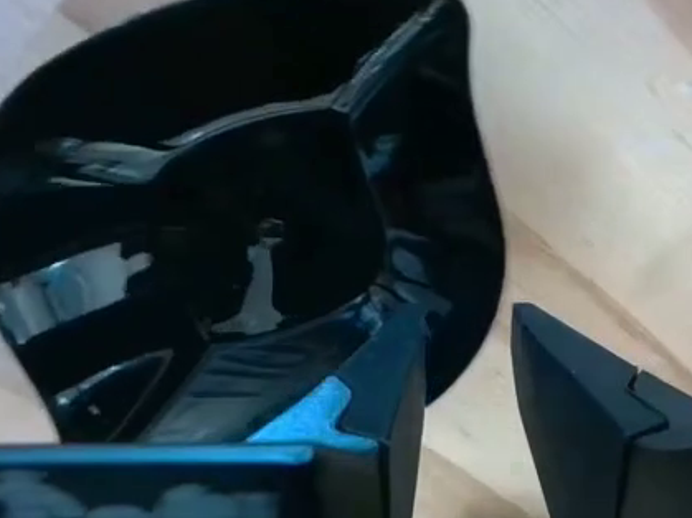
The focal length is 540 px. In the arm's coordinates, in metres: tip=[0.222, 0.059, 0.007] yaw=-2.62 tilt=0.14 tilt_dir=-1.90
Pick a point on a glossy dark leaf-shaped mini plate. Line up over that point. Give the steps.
Glossy dark leaf-shaped mini plate: at (230, 188)
Spot straight below the gripper: (477, 328)
Error right in the picture ≈ -0.049 m
Error up in the picture ≈ 0.029 m
Picture right, in the arm's axes = (cos(yaw), sin(yaw)) = (cos(-2.62), sin(-2.62)) = (-0.867, -0.498)
Picture up, in the arm's axes = (-sin(yaw), cos(yaw)) = (0.498, -0.867)
Move = error right × picture right + error up × picture up = -0.049 × (-0.867, -0.498) + 0.029 × (0.498, -0.867) = (0.057, -0.001) m
New position = tip + move = (0.222, 0.059) + (0.057, -0.001) = (0.279, 0.058) m
Length of the move = √(0.057² + (-0.001)²) = 0.057 m
Lined up already (within 0.02 m)? 0.057 ≥ 0.02, so no
